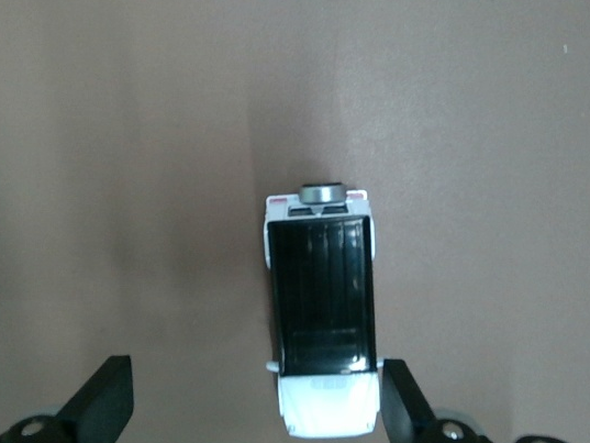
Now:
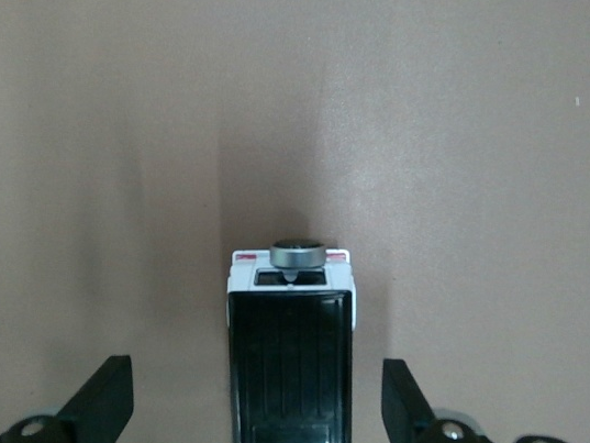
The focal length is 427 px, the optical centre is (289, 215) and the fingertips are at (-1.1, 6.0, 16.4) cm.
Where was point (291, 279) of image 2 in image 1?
[318, 212]
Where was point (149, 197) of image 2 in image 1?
[190, 157]
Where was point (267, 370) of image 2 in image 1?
[303, 286]
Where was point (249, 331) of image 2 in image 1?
[287, 253]
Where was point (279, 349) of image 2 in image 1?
[312, 266]
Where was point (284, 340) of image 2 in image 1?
[316, 259]
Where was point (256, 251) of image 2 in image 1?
[286, 195]
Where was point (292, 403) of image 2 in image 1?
[325, 312]
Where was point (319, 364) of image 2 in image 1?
[345, 278]
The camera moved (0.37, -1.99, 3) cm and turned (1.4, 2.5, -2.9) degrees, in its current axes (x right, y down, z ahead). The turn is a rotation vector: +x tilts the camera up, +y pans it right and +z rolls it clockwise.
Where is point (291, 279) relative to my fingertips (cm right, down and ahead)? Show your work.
Match in image 1: (318, 212)
Lens distortion: small
With the camera's turn undone = (318, 212) rotated by (-1.4, -2.5, 2.9) degrees = (299, 223)
Parallax in y = 223 − 279 = -56 px
Pixels from centre = 223 − 215 = 8 px
Depth = (focal length × move down − pixels from centre × move ahead) ÷ parallax = (427 × (-1.99) − 8 × 3) ÷ (-56) = (-849.73 − 24) ÷ (-56) = -873.73 ÷ (-56) = 15.6 cm
Right of the camera = (x − centre x) × depth ÷ focal length = (291 − 289) × 15.6 ÷ 427 = 0.1 cm
Down from the camera = (y − centre y) × depth ÷ focal length = (279 − 215) × 15.6 ÷ 427 = 2.3 cm
From the fingertips = (right, down, depth) − fingertips = (0.1, 2.3, 15.6) − (-1.1, 6.0, 16.4) = (1.2, -3.7, -0.8) cm
Would the fingertips close on that exact spot? no
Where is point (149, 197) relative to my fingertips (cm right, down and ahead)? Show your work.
Match in image 1: (190, 157)
Lens distortion: small
With the camera's turn undone = (190, 157) rotated by (-1.4, -2.5, 2.9) degrees = (173, 162)
Parallax in y = 162 − 197 = -35 px
Pixels from centre = 162 − 215 = -53 px
Depth = (focal length × move down − pixels from centre × move ahead) ÷ parallax = (427 × (-1.99) − (-53) × 3) ÷ (-35) = (-849.73 − (-159)) ÷ (-35) = -690.73 ÷ (-35) = 19.7 cm
Right of the camera = (x − centre x) × depth ÷ focal length = (149 − 289) × 19.7 ÷ 427 = -6.5 cm
Down from the camera = (y − centre y) × depth ÷ focal length = (197 − 215) × 19.7 ÷ 427 = -0.8 cm
From the fingertips = (right, down, depth) − fingertips = (-6.5, -0.8, 19.7) − (-1.1, 6.0, 16.4) = (-5.4, -6.8, 3.3) cm
Would the fingertips close on that exact spot? no
